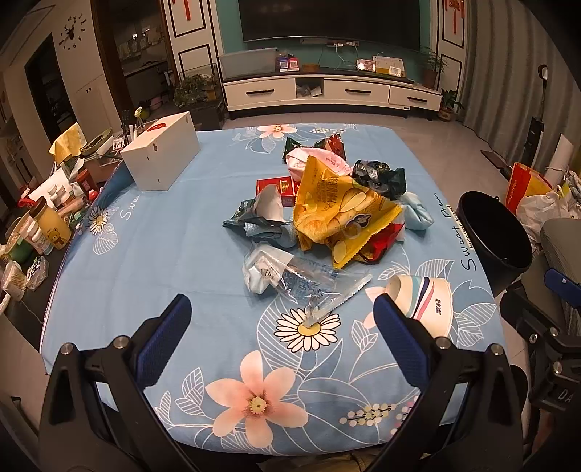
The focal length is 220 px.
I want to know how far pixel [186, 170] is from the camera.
roughly 48.9 cm
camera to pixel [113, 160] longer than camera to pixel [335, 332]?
yes
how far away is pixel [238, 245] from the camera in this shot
roughly 32.6 cm
